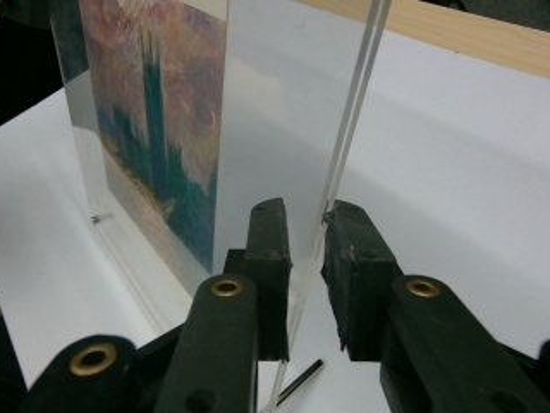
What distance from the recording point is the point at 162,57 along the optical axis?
127mm

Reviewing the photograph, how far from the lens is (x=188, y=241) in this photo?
0.164 meters

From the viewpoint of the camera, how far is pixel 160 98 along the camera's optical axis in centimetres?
14.0

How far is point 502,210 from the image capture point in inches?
11.01

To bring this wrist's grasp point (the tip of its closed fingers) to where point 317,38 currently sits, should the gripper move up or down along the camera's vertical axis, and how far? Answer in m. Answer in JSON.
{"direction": "up", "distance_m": 0.038}

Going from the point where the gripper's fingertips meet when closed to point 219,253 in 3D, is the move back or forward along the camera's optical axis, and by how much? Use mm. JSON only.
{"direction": "forward", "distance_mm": 20}

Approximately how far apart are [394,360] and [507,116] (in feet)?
1.101

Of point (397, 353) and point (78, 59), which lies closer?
point (397, 353)

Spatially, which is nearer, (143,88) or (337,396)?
(143,88)

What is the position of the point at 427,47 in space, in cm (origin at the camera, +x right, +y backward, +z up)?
(16.8, -41.1, 17.5)

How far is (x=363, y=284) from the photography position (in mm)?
74

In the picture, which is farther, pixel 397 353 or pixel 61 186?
pixel 61 186

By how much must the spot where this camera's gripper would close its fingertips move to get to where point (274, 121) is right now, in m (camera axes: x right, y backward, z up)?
(-0.008, 0.027, 0.026)

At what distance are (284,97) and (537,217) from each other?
269 mm

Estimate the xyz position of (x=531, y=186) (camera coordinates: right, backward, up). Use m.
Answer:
(0.196, -0.285, 0.015)

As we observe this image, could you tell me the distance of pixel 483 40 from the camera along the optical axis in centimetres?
41.8

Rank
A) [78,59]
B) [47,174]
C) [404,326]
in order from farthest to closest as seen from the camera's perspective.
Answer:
1. [47,174]
2. [78,59]
3. [404,326]

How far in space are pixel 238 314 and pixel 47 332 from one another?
0.317m

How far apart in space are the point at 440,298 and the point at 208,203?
8.3cm

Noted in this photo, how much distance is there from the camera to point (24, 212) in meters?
0.399

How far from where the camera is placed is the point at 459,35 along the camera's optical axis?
0.432m

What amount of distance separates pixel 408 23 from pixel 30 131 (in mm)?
513

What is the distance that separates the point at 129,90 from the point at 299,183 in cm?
12.1

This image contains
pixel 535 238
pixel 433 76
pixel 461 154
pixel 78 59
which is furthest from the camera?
pixel 433 76

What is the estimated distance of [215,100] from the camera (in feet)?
0.329

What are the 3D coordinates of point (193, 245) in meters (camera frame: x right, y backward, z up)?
(-0.035, -0.160, -0.017)

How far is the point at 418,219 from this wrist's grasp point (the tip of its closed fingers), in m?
0.206
